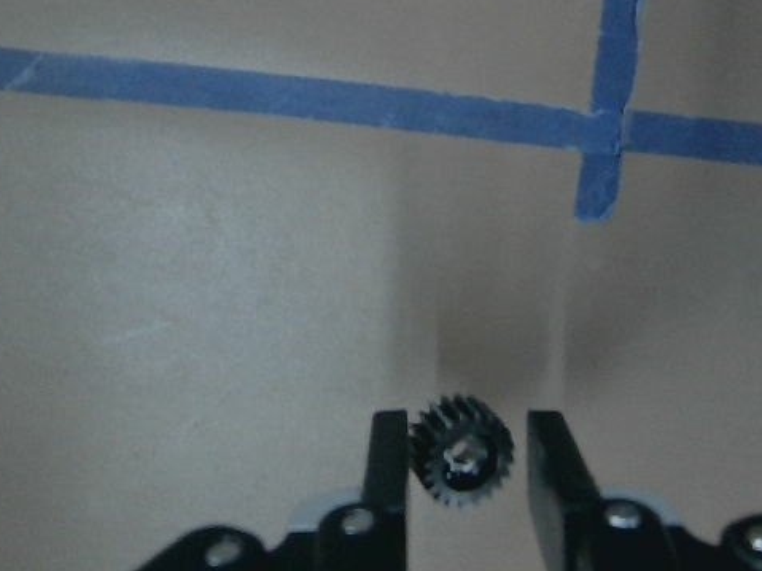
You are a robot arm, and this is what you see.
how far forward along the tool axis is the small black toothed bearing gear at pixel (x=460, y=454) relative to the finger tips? about 0.7 cm
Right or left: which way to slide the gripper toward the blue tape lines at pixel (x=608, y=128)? right
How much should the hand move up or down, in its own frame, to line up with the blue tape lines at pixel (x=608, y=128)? up 7.0 cm
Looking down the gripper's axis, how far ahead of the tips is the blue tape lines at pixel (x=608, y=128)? about 2.6 cm
